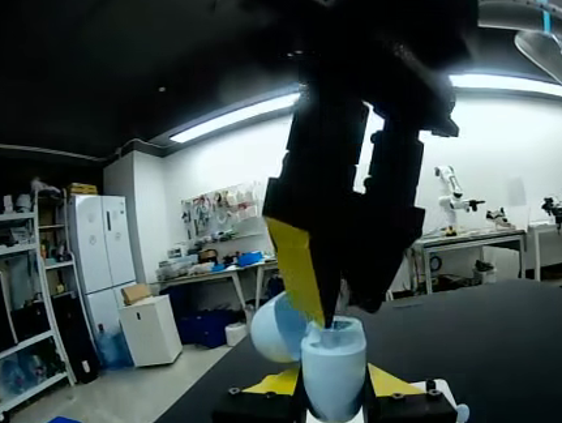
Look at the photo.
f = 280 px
Pixel (528, 141) — depth?
Answer:
It's roughly 8 feet from the lens.
Is the pale blue case at (333, 372) or is pixel (428, 291) the farther one from the camera?
Answer:
Pixel (428, 291), by depth.
In this photo, does pixel (433, 226) lie less than 13 feet from the point the shot was taken from?
Answer:
Yes.
Could you tell me how far apart pixel (119, 277) and the pale blue case at (333, 372) really are?
Answer:
I'd say 12 feet.
